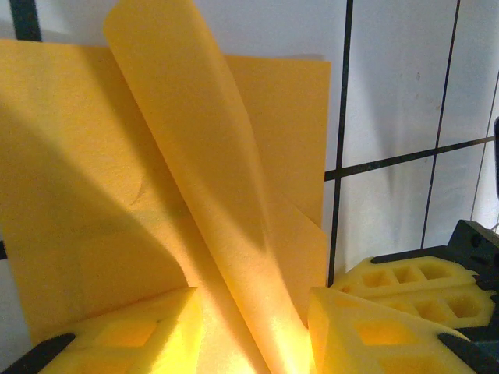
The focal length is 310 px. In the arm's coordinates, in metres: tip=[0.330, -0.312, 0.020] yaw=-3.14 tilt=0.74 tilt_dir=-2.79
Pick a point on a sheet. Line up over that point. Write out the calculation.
Sheet: at (93, 157)
Spot straight below the gripper: (243, 294)
Error right in the picture ≈ -0.037 m
Error up in the picture ≈ 0.046 m
Picture right, in the arm's axes = (cos(yaw), sin(yaw)) = (cos(-3.14), sin(-3.14)) = (-1.000, -0.002)
Picture up, in the arm's axes = (-sin(yaw), cos(yaw)) = (0.002, -1.000)
Move = error right · picture right + error up · picture up = -0.037 · (-1.000, -0.002) + 0.046 · (0.002, -1.000) = (0.037, -0.046) m
New position = tip + move = (0.330, -0.312) + (0.037, -0.046) = (0.367, -0.358) m
Length of the move = √(0.037² + (-0.046)²) = 0.059 m
Already lined up (within 0.02 m)? 0.059 ≥ 0.02, so no
